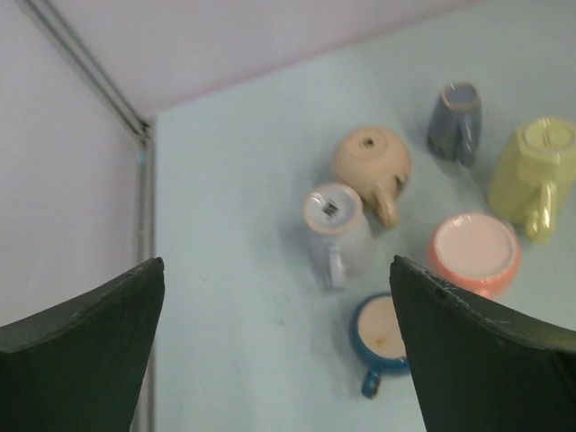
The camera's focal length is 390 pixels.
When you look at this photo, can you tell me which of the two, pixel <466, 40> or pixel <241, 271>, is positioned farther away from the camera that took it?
It would be pixel <466, 40>.

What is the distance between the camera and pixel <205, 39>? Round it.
Pixel <205, 39> sits about 64 centimeters away.

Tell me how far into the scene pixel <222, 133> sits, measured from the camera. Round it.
I'd estimate 66 centimeters.

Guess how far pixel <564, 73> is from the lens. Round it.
56 centimeters.

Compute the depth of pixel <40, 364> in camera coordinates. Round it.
Depth: 7 centimeters.

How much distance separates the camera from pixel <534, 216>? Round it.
Estimated at 42 centimeters.

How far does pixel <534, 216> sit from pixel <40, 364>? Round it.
I'd say 47 centimeters.

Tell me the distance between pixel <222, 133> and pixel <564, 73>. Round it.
That's roughly 52 centimeters.

